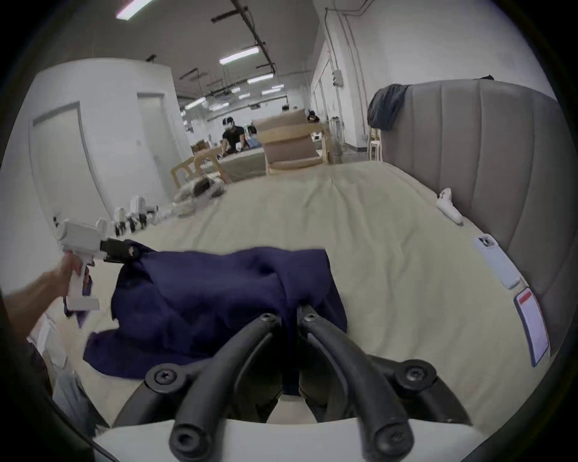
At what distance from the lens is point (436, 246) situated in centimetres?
26.6

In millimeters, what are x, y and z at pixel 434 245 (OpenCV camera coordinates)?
(301, 29, 269)

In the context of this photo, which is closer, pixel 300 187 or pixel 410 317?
pixel 410 317

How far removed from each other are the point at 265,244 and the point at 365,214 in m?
0.263

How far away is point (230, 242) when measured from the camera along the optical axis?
0.428m

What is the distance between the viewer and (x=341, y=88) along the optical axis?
2.802 m

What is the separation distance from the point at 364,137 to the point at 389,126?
2.966 meters

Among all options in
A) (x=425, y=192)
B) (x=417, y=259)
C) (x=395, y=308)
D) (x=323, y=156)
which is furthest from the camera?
(x=323, y=156)

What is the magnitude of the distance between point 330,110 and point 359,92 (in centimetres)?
229.6

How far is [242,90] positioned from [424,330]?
27.298ft

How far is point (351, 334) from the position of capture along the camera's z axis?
0.193 metres

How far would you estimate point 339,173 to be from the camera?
0.720 metres

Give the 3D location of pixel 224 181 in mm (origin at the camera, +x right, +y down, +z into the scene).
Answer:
(-623, -482, 1541)

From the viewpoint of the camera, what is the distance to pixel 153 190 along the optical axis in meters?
2.180

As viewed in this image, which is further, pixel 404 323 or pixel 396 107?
pixel 396 107

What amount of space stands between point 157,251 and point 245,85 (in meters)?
7.940

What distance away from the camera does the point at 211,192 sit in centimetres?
74.5

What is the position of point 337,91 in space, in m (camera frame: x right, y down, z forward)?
(1.158, -3.384, 3.126)

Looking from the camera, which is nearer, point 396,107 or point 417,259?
point 417,259

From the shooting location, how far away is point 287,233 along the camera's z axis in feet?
1.350

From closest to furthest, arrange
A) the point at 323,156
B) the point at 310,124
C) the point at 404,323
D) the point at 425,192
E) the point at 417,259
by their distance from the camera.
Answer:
the point at 404,323 → the point at 417,259 → the point at 425,192 → the point at 310,124 → the point at 323,156

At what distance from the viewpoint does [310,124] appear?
1.011 m

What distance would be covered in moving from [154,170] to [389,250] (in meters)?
3.283
